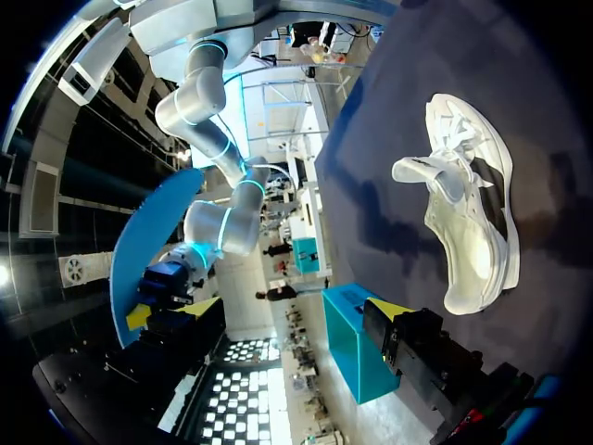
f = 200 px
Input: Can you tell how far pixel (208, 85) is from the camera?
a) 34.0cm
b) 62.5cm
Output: a)
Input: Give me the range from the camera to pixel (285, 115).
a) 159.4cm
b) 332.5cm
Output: b)
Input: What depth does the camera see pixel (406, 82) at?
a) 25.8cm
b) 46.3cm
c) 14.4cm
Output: a)
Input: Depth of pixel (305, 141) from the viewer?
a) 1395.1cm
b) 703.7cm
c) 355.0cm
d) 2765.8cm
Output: c)
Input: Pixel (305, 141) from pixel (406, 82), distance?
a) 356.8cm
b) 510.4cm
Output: a)
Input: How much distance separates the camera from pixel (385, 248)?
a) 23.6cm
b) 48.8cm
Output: b)
